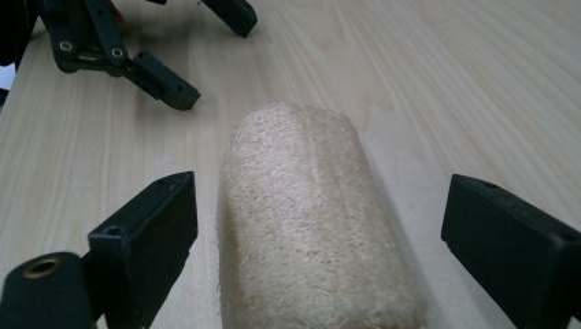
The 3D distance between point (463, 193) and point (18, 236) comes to 8.6 inches.
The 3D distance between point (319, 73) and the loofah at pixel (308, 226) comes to 5.7 inches.
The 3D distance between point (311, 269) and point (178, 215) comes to 1.5 inches.
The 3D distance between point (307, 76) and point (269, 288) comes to 6.3 inches.
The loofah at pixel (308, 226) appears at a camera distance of 3.4 inches.
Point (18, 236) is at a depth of 6.5 inches.
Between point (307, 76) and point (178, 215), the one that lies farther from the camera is point (307, 76).
